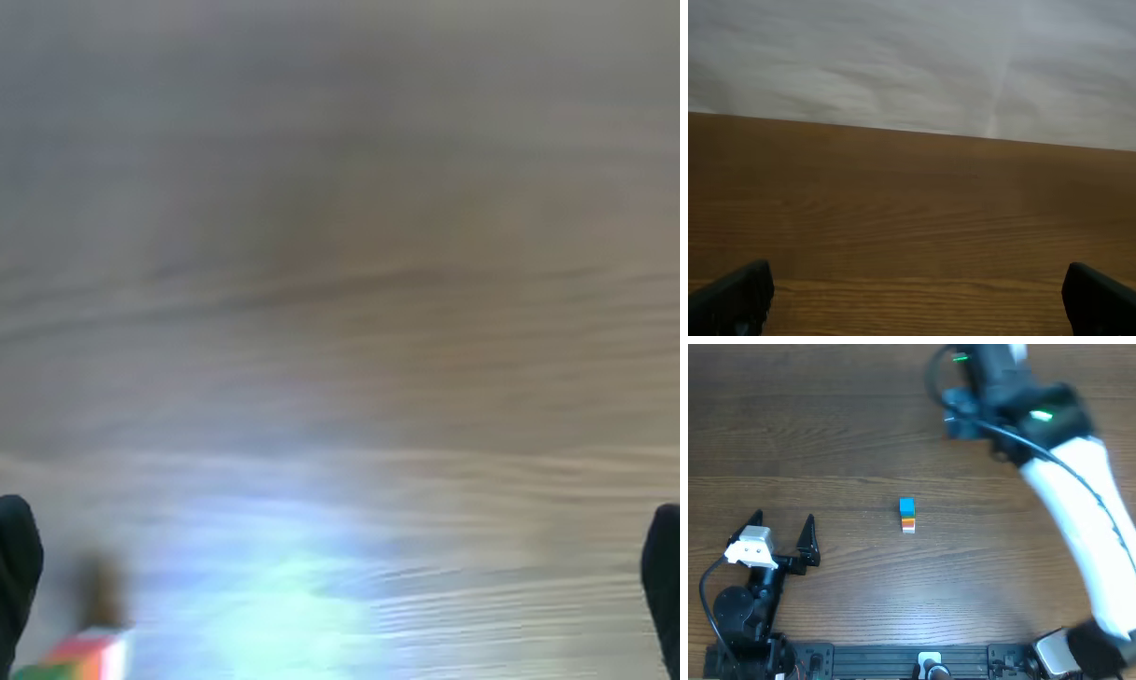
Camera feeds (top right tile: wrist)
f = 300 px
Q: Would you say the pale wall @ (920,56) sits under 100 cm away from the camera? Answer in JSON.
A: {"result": true}
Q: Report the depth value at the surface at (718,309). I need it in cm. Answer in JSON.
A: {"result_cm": 7.5}
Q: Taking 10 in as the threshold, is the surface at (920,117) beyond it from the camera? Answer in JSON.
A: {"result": true}
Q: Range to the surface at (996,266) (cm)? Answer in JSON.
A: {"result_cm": 34.4}
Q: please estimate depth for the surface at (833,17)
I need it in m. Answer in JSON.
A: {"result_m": 0.540}
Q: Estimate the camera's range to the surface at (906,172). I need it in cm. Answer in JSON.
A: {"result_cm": 50.4}
